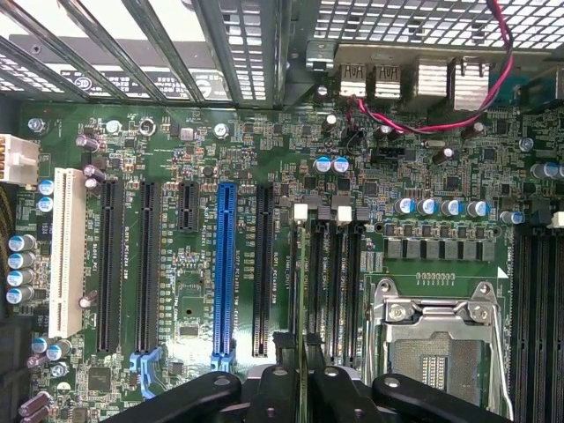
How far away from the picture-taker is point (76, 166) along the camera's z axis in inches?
7.38

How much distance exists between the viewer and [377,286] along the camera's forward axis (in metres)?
0.19

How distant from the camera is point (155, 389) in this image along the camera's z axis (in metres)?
0.19

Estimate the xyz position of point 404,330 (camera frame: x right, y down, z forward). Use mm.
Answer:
(66, 61, 185)

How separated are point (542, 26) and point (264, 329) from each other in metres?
0.19

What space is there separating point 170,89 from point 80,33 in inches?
2.06

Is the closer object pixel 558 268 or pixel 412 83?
pixel 412 83

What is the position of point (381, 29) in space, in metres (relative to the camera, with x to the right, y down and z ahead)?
(0.042, -0.079, 0.145)

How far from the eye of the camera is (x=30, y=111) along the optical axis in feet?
0.61

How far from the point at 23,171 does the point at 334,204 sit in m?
0.16

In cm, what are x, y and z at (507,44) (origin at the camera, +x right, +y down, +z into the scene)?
(6.1, -4.6, 9.2)

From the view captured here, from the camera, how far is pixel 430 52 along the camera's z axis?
159 millimetres

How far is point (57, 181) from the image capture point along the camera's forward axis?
174mm

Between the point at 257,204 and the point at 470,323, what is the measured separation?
0.432 feet

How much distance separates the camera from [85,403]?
0.19m

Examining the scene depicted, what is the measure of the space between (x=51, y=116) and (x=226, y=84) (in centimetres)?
10.5

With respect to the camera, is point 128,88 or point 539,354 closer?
point 128,88

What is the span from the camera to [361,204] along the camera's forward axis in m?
0.19

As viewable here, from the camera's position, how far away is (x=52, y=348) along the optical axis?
180mm

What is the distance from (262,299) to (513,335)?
5.60 inches

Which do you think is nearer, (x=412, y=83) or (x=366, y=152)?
(x=412, y=83)
